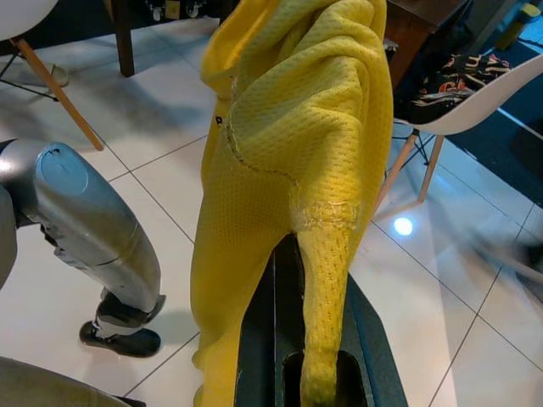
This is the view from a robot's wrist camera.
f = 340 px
Can you tell how far pixel <144, 299> is from the camera?
A: 519 mm
B: 797 mm
A
How much extra distance from the camera does pixel <449, 304> have compared with pixel <315, 189>?
A: 1000 mm
B: 514 mm
C: 1947 mm
A
Give me the range from the camera to pixel <140, 315>.
A: 556 mm
B: 367 mm
A
So how far away from us is pixel <467, 373> in this picture?
A: 456 mm
B: 964 mm
C: 216 mm
D: 2037 mm
B
